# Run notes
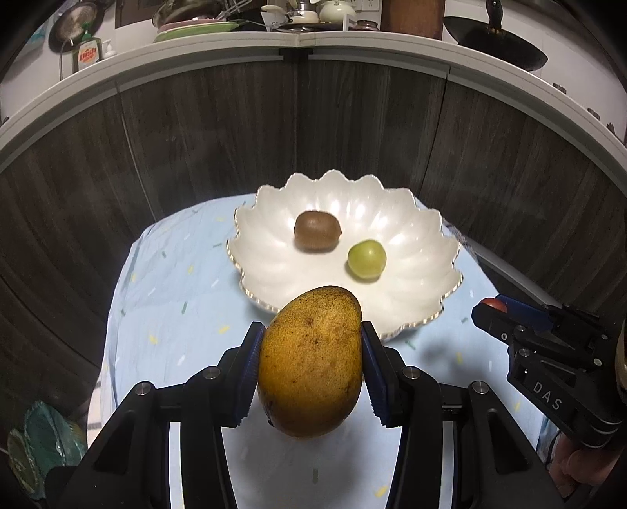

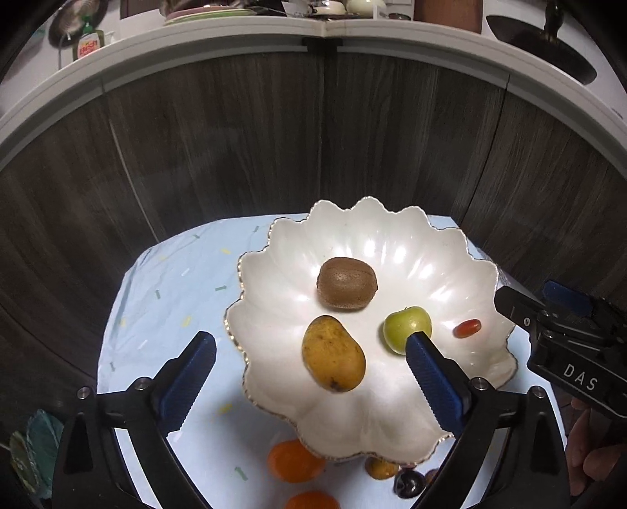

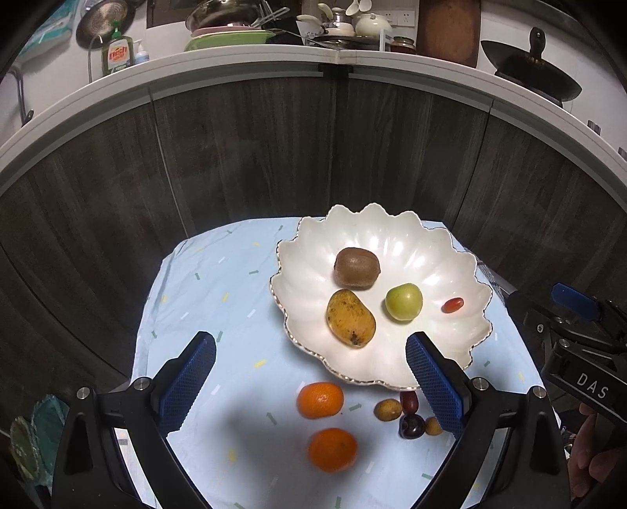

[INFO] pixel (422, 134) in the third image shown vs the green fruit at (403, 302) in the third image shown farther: pixel (422, 134) in the third image shown
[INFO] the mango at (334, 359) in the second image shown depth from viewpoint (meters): 0.19
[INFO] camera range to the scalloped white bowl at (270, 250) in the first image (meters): 0.32
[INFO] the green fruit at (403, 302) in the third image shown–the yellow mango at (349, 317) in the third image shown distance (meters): 0.07
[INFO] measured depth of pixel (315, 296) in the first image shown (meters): 0.11
